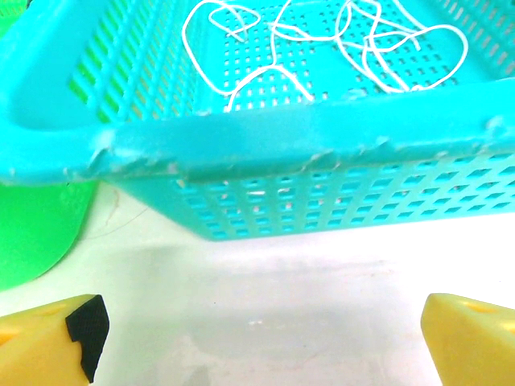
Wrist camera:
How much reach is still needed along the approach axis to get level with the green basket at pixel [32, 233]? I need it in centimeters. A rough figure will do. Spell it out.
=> Five centimetres.
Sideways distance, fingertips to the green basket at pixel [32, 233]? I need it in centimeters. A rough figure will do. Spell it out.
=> Ten centimetres left.
